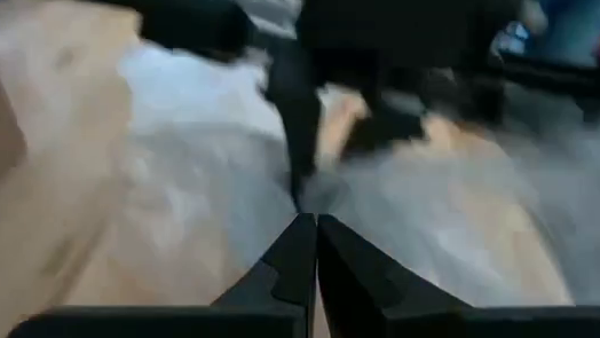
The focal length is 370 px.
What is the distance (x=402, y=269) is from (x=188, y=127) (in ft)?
1.077

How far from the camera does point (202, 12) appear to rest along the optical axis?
0.149m

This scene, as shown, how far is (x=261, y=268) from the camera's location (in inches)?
2.77

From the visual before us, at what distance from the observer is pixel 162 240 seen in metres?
0.270

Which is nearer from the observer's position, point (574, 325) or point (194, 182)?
point (574, 325)

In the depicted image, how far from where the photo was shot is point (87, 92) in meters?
0.379

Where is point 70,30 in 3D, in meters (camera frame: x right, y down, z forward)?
(-0.298, -0.180, 0.464)

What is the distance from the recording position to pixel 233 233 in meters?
0.284

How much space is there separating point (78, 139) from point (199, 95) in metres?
0.131

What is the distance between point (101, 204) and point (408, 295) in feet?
0.918

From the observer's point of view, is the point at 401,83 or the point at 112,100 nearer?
the point at 401,83

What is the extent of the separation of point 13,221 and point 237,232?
0.161 metres

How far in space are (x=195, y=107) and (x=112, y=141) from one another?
0.093 metres

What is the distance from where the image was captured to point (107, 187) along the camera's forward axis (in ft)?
0.968

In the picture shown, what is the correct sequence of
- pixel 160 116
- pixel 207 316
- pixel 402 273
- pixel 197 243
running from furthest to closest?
pixel 160 116
pixel 197 243
pixel 402 273
pixel 207 316

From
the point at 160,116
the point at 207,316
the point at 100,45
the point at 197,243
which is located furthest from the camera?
the point at 100,45

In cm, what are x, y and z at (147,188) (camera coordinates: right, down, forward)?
(-12.7, 1.6, 30.3)

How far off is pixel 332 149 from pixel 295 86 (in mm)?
217

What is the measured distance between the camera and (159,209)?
0.949 ft

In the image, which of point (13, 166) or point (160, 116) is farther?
point (160, 116)

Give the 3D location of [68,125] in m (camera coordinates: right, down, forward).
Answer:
(-0.219, -0.041, 0.339)

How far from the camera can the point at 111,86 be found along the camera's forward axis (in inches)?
15.49

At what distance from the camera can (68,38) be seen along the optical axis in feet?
1.475
